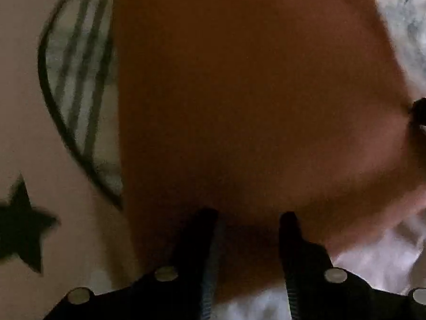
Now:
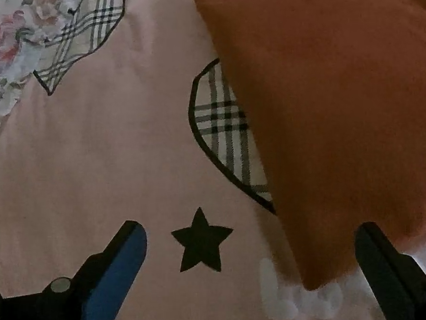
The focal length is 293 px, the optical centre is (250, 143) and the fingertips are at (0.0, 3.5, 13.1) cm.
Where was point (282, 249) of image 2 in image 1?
[122, 261]
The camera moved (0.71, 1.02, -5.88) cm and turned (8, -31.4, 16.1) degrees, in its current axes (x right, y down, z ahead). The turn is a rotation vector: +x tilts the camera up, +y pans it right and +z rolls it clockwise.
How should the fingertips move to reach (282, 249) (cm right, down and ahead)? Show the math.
Match in image 1: (122, 261)
Lens distortion: too large to triangulate
Depth by eye ≈ 18.5 cm
Right of the camera ≈ 2.2 cm
Down from the camera ≈ 7.0 cm
Offset = (right, down, depth) − fingertips = (2.2, 7.0, 18.5) − (0.0, 3.5, 13.1) = (2.2, 3.5, 5.4) cm
Would the fingertips close on that exact spot? no
